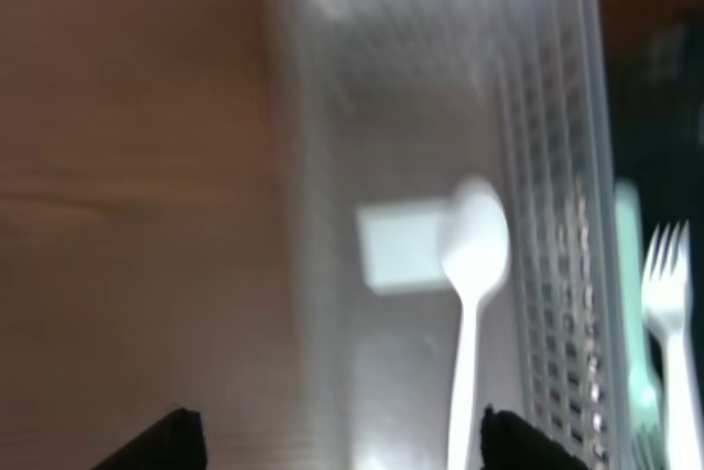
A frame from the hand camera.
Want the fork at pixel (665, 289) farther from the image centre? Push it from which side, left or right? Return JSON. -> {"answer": "left"}
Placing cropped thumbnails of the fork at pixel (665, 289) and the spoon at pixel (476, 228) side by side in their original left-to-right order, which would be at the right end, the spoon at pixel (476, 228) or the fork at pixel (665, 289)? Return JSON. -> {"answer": "the fork"}
